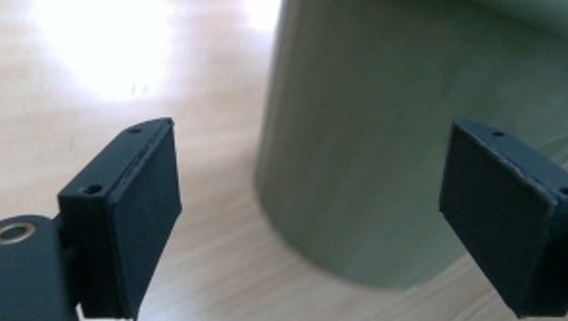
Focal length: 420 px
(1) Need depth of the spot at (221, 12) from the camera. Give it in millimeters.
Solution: That's 478 mm.
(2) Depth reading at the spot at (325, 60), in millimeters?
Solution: 183 mm.
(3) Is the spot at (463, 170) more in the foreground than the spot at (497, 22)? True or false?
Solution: true
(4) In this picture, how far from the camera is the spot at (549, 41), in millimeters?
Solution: I'd say 135 mm.
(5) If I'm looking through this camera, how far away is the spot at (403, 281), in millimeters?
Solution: Its depth is about 261 mm.
